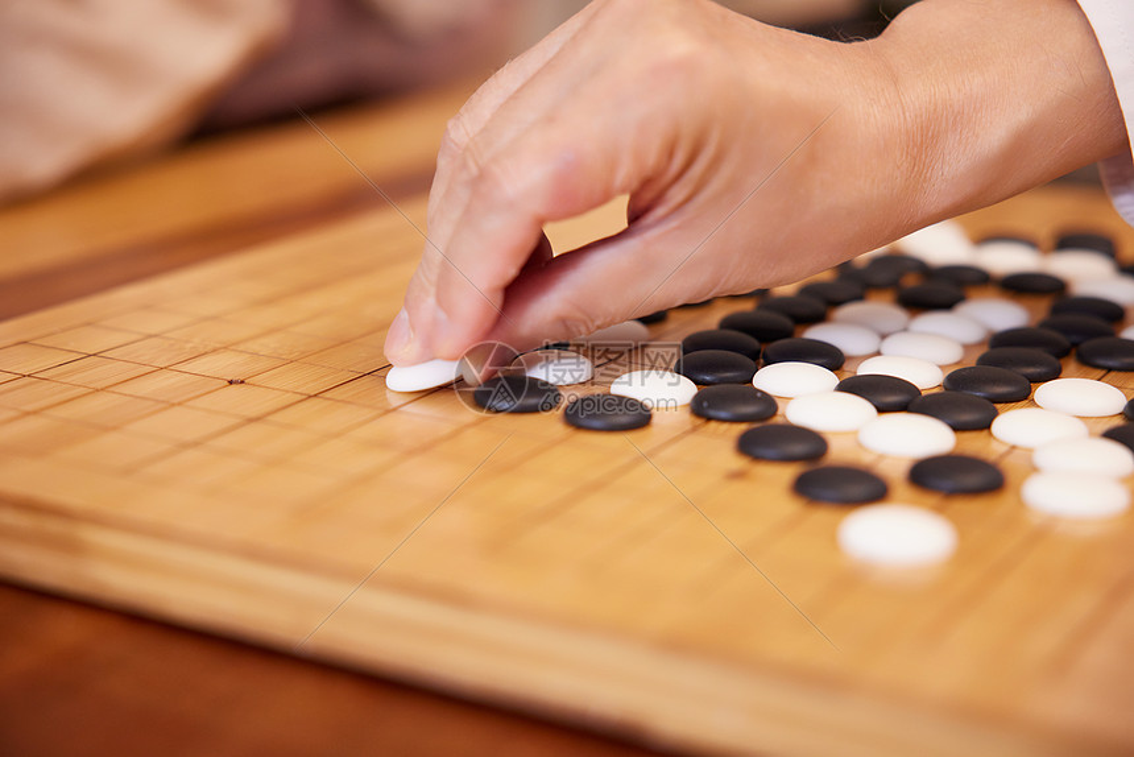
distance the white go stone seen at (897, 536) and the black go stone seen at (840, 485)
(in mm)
The Euclidean distance from the white go stone seen at (897, 536) to the black go stone seen at (840, 485) measures 24 millimeters.
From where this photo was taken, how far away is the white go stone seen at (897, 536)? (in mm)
Relative to the camera, the white go stone seen at (897, 536) sits at a depth of 322 millimeters.
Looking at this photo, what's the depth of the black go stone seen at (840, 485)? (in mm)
Looking through the camera, the black go stone seen at (840, 485) is about 343 millimeters away.
